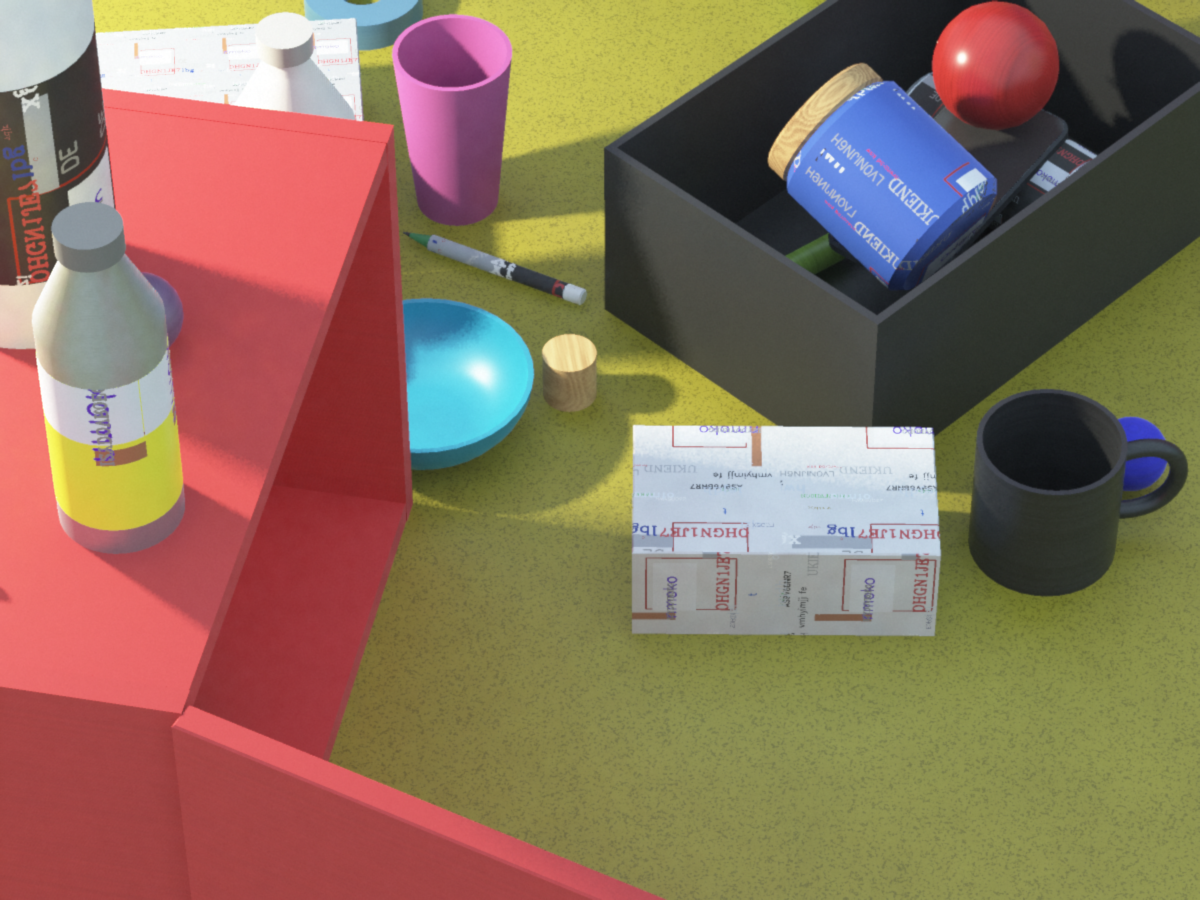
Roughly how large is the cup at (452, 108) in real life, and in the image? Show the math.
Physical size ≈ 12.2 cm
Edge pixels: (452, 15), (452, 225)
Size in pixels = 225 − 15 = 210 px
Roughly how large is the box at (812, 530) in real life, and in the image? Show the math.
Physical size ≈ 15.7 cm
Edge pixels: (632, 529), (938, 531)
Size in pixels = √((938 − 632)² + (531 − 529)²) = 306 px
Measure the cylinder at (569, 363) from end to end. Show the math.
Physical size ≈ 4.2 cm
Edge pixels: (569, 334), (569, 411)
Size in pixels = 411 − 334 = 77 px
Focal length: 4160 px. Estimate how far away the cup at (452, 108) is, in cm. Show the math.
Depth = focal length × physical size ÷ size in pixels = 4160 × 12.2 ÷ 210 = 241.7 cm
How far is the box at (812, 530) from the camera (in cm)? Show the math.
Depth = focal length × physical size ÷ size in pixels = 4160 × 15.7 ÷ 306 = 213.4 cm
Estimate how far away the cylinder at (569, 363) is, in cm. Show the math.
Depth = focal length × physical size ÷ size in pixels = 4160 × 4.2 ÷ 77 = 226.9 cm
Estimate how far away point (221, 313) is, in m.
1.953
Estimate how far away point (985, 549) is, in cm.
218.6
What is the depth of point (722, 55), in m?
2.502
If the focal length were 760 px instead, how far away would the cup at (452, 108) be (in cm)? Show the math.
Depth = focal length × physical size ÷ size in pixels = 760 × 12.2 ÷ 210 = 44.2 cm
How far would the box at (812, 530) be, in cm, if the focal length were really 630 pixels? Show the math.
Depth = focal length × physical size ÷ size in pixels = 630 × 15.7 ÷ 306 = 32.3 cm
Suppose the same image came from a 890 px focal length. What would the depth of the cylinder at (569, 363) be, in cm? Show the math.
Depth = focal length × physical size ÷ size in pixels = 890 × 4.2 ÷ 77 = 48.5 cm
